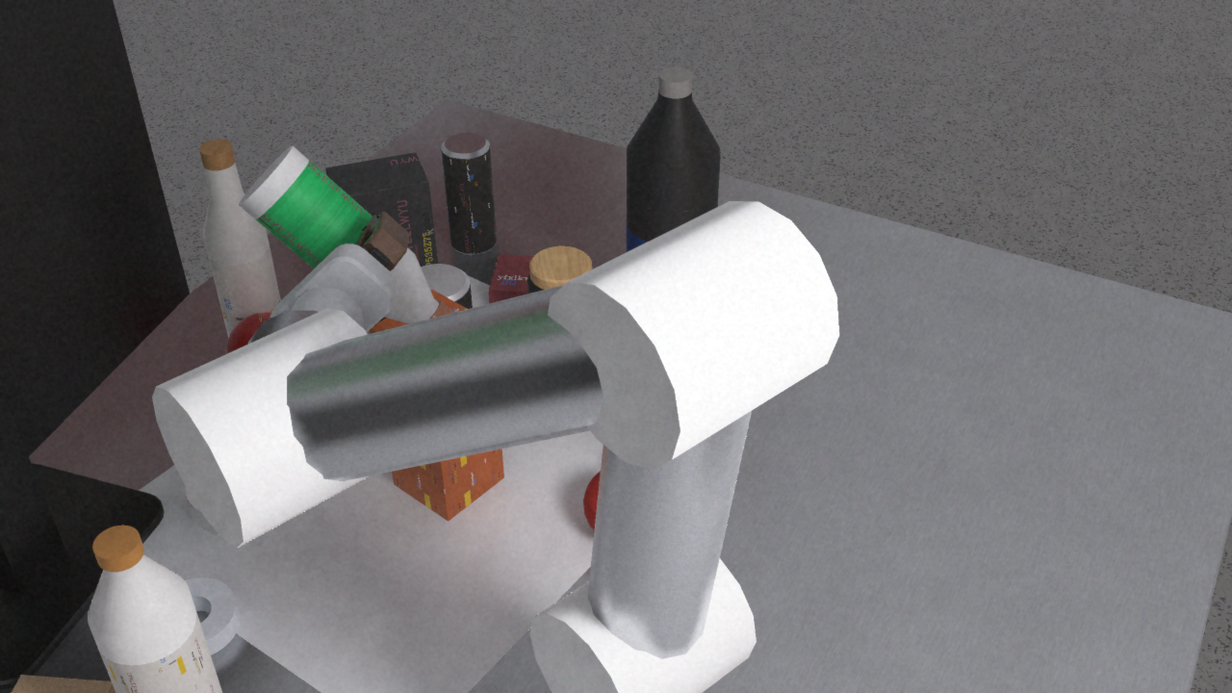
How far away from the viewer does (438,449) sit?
0.69m

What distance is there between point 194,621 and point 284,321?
26.7cm

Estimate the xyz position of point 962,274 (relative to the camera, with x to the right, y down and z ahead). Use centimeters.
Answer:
(38.7, -8.0, 145.7)

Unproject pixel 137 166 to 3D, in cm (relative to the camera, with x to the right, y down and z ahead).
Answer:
(-42.7, -16.0, 116.2)

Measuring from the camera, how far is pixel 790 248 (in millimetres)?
640

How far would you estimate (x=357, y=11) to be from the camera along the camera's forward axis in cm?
380.3

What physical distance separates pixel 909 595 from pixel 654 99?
243.8 cm

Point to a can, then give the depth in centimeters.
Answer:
[469,192], 143.3 centimeters

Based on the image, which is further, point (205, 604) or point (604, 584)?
point (205, 604)

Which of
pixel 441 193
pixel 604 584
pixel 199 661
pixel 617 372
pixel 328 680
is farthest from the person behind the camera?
pixel 441 193

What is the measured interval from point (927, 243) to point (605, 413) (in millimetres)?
943

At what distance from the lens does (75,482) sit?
1.19m

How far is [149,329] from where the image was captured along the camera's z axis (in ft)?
4.03

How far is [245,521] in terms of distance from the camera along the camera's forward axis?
0.70 metres

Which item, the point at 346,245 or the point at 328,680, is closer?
the point at 346,245

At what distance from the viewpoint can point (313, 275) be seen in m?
0.86

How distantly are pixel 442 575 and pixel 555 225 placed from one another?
0.54m

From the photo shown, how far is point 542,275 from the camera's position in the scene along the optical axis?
4.138 ft
